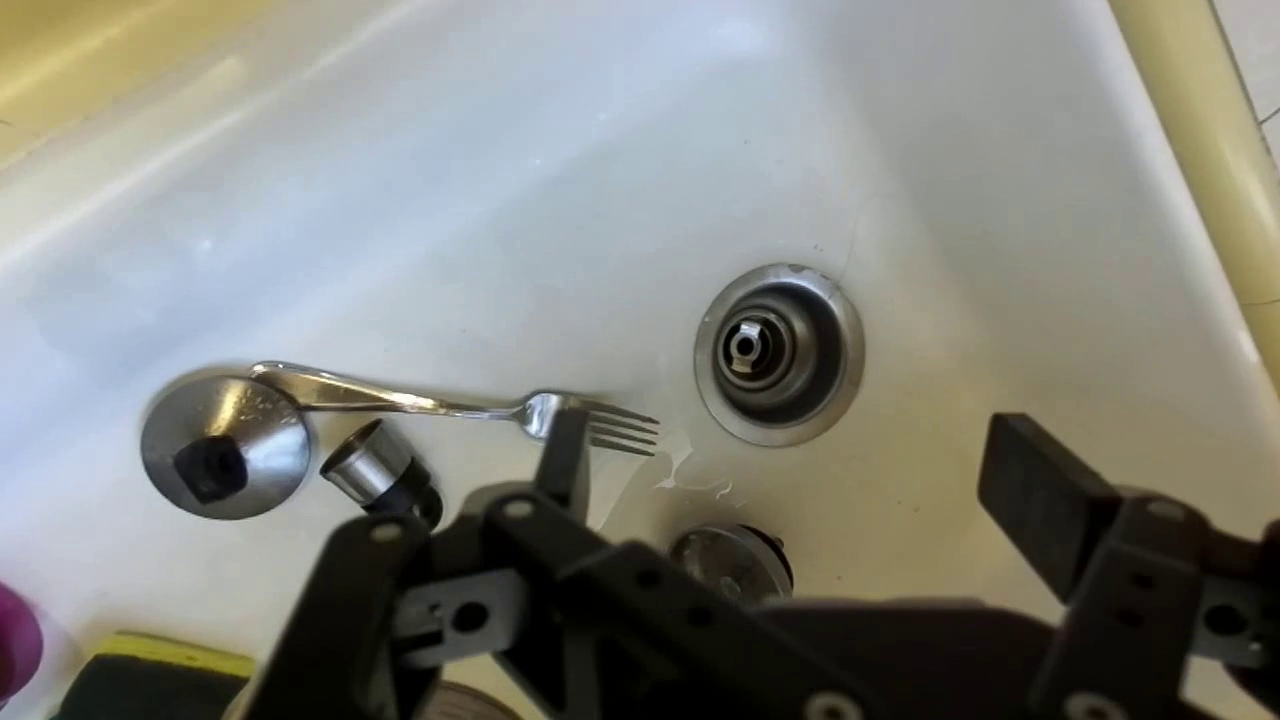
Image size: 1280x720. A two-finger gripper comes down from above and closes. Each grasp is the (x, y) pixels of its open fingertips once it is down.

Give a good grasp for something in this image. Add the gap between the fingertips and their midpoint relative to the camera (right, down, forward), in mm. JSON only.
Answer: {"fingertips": [[343, 510], [433, 442]], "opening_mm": 57, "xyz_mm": [-135, 60, 387]}

